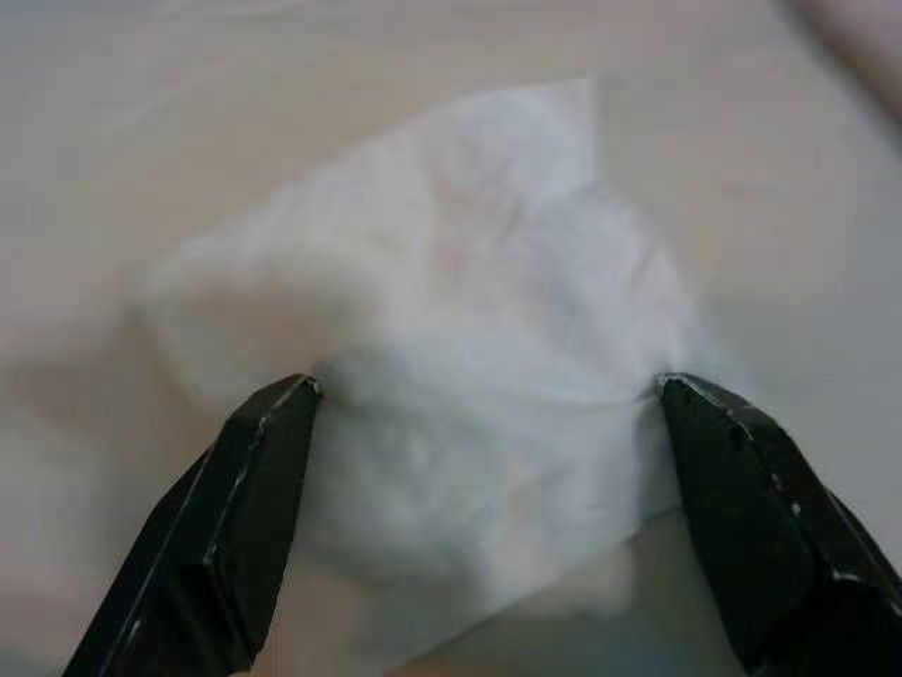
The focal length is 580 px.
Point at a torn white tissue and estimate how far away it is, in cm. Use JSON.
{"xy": [486, 313], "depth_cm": 10.6}
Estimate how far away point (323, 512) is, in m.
0.098
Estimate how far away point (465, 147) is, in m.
0.119
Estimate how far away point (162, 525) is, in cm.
7.0
